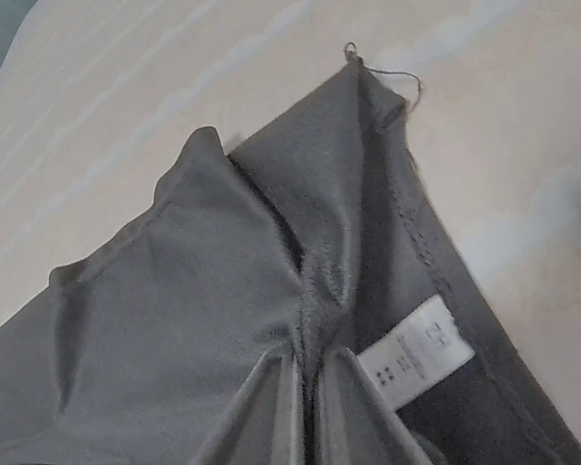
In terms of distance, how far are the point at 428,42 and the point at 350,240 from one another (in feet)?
0.280

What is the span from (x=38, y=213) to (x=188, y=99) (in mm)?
189

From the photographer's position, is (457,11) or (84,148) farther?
(84,148)

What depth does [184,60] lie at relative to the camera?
205 millimetres

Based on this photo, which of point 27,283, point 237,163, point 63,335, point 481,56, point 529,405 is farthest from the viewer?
point 27,283

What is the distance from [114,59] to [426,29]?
0.898ft

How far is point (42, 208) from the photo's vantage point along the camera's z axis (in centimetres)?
26.6

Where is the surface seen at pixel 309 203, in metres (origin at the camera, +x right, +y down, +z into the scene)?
(0.007, -0.010, 0.118)

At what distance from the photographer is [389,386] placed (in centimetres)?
9.9

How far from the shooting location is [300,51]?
0.153 m

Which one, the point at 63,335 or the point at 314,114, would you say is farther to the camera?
the point at 63,335

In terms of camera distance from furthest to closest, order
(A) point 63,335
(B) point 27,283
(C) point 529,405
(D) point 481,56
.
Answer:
(B) point 27,283, (A) point 63,335, (D) point 481,56, (C) point 529,405

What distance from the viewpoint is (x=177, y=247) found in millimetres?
152

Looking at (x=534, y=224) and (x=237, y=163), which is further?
(x=237, y=163)

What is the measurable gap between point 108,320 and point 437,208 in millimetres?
162

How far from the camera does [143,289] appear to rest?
0.161m

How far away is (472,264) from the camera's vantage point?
98mm

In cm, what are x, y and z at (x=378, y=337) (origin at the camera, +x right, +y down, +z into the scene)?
(2.6, 3.1, 10.1)

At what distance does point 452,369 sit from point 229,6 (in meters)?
0.228

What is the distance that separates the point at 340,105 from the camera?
0.117m

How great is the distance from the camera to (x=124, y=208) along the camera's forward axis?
0.639 ft

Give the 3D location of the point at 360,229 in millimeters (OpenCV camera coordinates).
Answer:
(21, -1, 107)

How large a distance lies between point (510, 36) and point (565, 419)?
0.410 feet
